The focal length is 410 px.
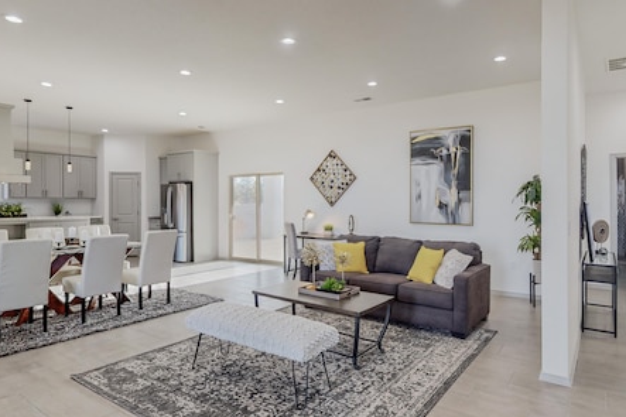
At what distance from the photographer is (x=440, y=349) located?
3.79 metres

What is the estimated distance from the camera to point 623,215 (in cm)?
903

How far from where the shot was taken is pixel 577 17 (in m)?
3.67

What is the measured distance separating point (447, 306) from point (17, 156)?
28.6 ft

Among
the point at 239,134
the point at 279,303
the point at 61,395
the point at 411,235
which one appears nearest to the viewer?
the point at 61,395

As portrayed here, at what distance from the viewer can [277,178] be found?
876cm

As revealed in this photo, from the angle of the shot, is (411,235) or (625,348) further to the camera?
(411,235)

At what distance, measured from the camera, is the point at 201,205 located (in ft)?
30.6

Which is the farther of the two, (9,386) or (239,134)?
(239,134)

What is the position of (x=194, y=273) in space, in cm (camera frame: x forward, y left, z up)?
(778, 227, -123)

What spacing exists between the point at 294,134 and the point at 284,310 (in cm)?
415

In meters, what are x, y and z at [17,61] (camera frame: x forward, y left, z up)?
(4.49, 3.34, 1.66)

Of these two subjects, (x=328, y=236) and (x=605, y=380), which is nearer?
(x=605, y=380)

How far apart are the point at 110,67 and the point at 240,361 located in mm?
3712

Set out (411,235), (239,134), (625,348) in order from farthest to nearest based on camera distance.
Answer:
1. (239,134)
2. (411,235)
3. (625,348)

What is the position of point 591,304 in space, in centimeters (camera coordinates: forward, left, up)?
(538, -354, -122)

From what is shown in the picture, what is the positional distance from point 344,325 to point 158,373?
1998 millimetres

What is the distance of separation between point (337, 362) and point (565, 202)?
2.14m

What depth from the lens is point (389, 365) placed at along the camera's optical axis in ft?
11.2

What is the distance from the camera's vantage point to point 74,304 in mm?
5261

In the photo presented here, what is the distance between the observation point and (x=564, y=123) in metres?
2.98

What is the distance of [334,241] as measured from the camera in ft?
19.8

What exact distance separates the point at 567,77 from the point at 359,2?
1647 mm
